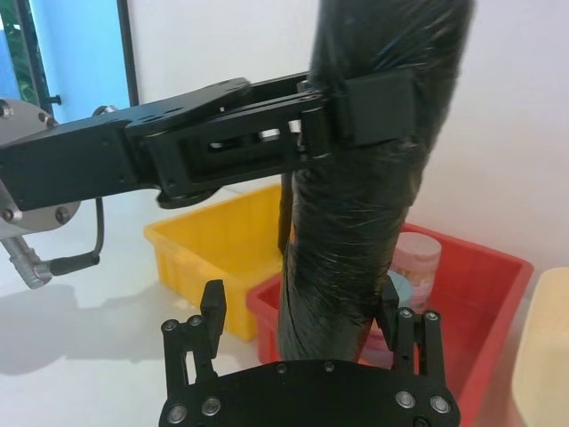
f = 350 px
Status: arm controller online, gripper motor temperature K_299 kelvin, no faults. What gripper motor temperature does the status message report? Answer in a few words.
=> K_299 kelvin
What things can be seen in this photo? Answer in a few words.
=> Robot gripper, black-wrapped object, coloured bins, containers
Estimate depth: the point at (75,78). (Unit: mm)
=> 1119mm
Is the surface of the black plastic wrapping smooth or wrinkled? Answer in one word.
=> Wrinkled
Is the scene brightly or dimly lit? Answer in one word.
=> Brightly
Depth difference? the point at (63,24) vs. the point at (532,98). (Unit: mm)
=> 712mm
